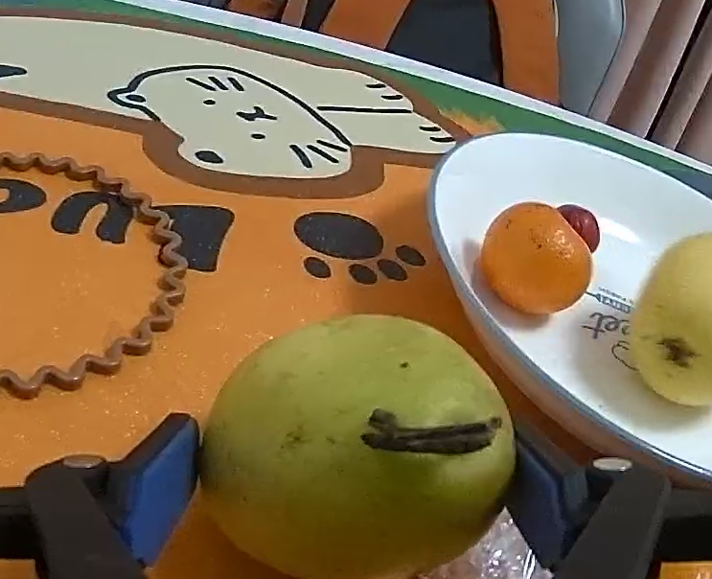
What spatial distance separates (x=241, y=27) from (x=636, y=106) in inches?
53.35

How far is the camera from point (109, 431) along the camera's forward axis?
185 mm

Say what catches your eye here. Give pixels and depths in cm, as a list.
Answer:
- yellow pear [710, 316]: 21.6 cm
- orange tangerine [536, 257]: 24.8 cm
- green pear [355, 446]: 12.0 cm

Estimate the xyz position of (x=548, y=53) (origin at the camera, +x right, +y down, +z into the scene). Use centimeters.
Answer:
(19.9, -24.2, 68.7)

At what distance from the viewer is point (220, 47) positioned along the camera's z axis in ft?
1.33

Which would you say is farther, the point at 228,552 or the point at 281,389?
the point at 228,552

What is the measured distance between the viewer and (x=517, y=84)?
67.5 cm

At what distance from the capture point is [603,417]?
0.18 meters

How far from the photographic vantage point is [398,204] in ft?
1.05

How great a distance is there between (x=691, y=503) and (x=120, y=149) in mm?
268

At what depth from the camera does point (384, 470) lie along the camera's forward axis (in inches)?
4.70

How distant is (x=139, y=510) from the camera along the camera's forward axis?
106 millimetres

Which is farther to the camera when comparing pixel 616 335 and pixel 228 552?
pixel 616 335

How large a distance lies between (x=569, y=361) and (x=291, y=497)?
0.528 feet

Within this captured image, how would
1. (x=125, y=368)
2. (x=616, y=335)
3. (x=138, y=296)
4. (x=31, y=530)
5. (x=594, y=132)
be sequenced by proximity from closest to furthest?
(x=31, y=530)
(x=125, y=368)
(x=138, y=296)
(x=616, y=335)
(x=594, y=132)

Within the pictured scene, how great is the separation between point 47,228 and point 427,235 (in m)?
0.16

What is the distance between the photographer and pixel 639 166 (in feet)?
1.10

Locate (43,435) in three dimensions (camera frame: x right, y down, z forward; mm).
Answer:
(-84, 40, 177)
